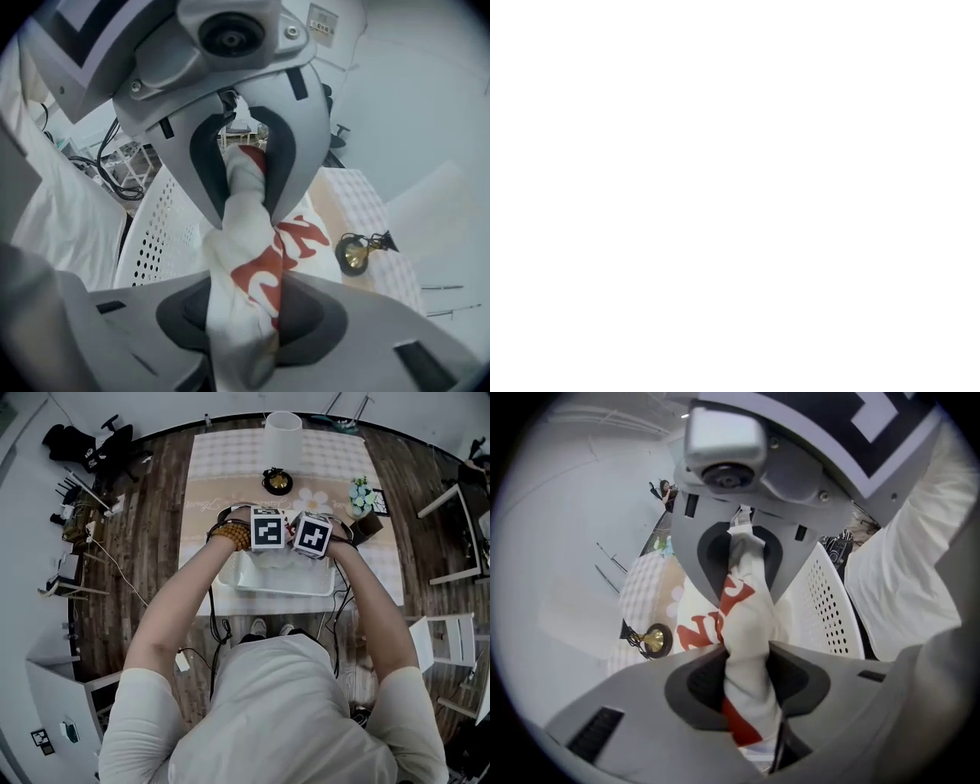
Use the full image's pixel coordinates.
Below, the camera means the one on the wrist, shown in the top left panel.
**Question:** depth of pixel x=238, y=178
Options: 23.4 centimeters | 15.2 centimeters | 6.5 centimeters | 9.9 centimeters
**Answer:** 9.9 centimeters

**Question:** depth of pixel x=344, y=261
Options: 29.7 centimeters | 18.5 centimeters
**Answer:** 29.7 centimeters

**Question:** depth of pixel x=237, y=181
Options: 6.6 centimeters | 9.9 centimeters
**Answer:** 9.9 centimeters

